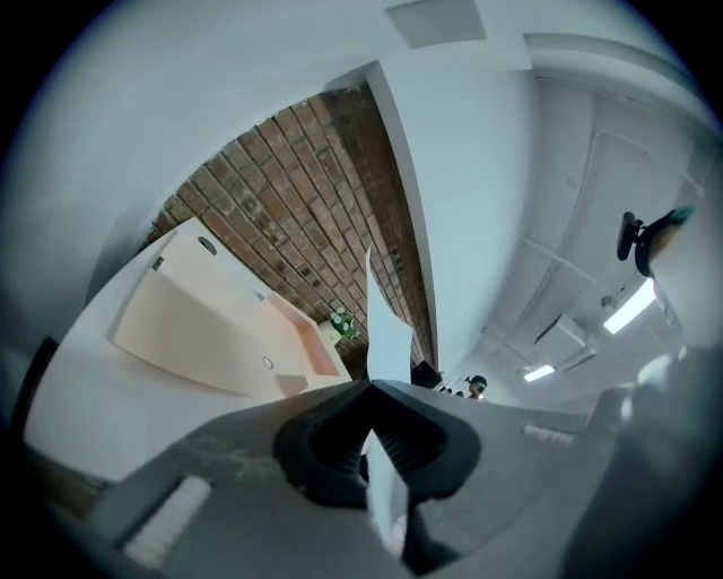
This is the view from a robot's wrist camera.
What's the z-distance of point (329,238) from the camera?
It's about 64 centimetres away.

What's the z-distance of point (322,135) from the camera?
It's about 42 centimetres away.

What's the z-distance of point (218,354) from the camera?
It's about 21 centimetres away.

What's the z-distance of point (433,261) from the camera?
It's about 84 centimetres away.

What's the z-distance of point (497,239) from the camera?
It's about 117 centimetres away.

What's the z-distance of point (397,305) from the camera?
It's about 114 centimetres away.

